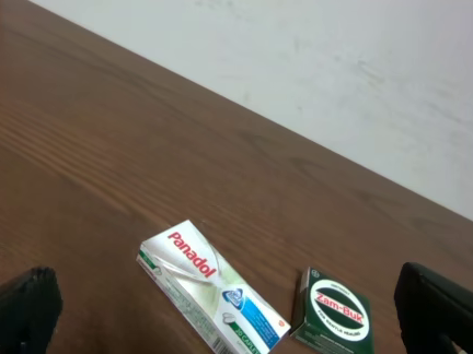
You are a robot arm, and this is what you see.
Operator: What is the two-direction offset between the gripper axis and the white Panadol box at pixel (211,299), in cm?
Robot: The sideways and vertical offset from the gripper's axis to the white Panadol box at pixel (211,299) is 0.5 centimeters left and 13.1 centimeters down.
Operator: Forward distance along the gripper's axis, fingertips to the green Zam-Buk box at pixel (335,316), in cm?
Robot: 13.3 centimeters forward.
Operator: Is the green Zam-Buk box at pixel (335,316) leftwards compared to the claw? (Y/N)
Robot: N.
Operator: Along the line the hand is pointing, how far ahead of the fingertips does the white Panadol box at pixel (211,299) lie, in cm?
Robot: It's 11.3 centimeters.
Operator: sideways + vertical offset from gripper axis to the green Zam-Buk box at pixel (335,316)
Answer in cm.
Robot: Move the gripper 9.6 centimeters right and 17.3 centimeters down.
